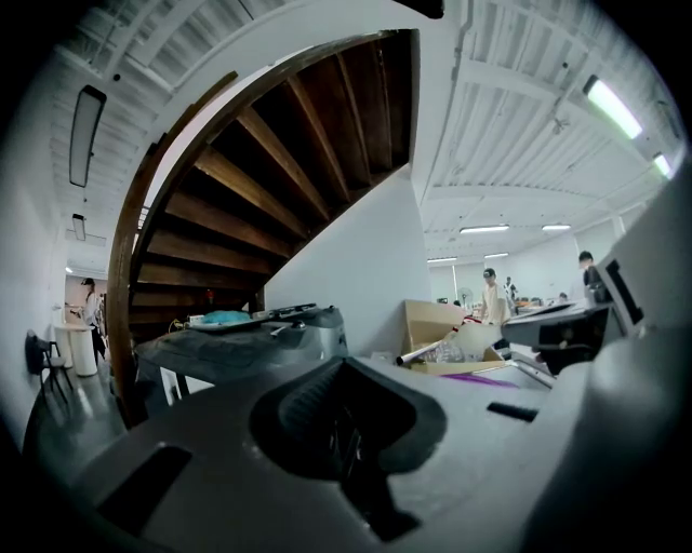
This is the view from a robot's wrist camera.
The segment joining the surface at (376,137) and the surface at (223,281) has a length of 6 feet.
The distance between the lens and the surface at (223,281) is 4 feet.
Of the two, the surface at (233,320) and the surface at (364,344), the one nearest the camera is the surface at (233,320).
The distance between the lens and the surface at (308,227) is 5 feet.
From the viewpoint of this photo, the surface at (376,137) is 3 feet away.
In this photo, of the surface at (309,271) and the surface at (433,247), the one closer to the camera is the surface at (309,271).
